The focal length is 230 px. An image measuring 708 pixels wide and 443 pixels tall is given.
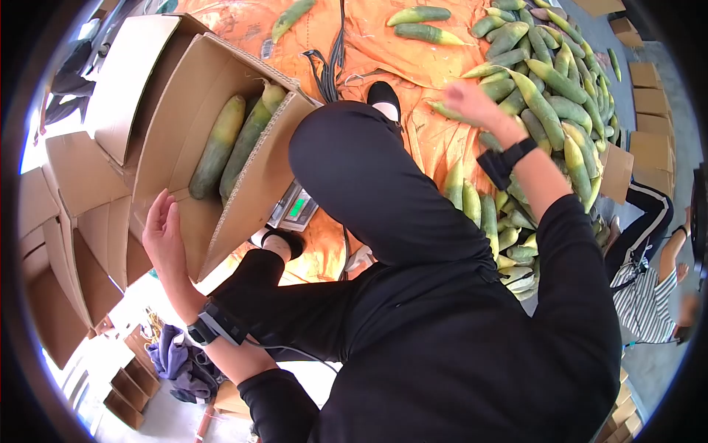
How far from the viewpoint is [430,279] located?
30.6 centimetres

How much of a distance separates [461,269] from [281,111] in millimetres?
320

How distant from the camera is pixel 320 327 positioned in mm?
359

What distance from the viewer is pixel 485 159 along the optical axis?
32.2cm

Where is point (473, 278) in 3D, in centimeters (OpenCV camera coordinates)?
(16.7, 8.8, 31.5)

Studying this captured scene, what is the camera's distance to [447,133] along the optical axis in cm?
61.2

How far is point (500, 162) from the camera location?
0.990ft

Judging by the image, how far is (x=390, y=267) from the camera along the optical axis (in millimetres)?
353

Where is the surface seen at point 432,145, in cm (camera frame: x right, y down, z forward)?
(19.6, -22.1, 62.1)

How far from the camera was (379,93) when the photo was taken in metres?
0.545

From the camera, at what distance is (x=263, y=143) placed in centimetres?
22.4

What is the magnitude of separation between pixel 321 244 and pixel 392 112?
1.438 feet

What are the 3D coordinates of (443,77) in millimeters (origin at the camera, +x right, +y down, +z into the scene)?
(239, -436, 560)

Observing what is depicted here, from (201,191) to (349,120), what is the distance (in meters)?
0.396

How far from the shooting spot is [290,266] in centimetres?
74.6

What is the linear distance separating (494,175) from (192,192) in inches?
23.50
